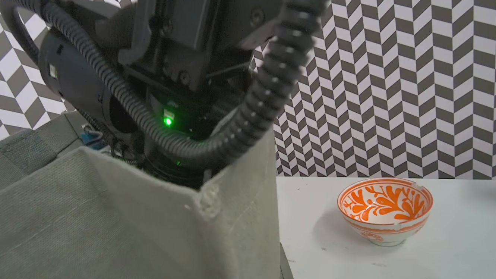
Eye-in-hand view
[request] Hey, how wide's the orange-patterned bowl (metres)?
[reply] about 0.106 m
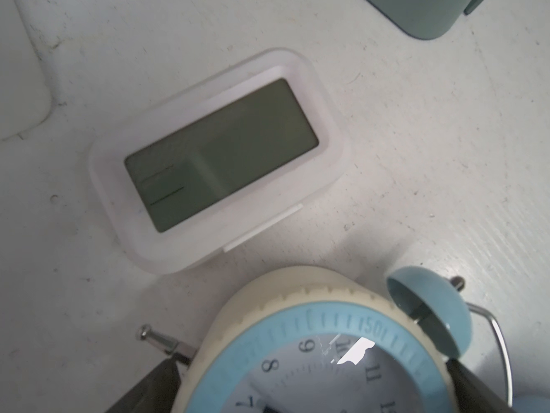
[request] Hey, how wide's the blank white screen clock (metres)?
[reply] about 0.066 m
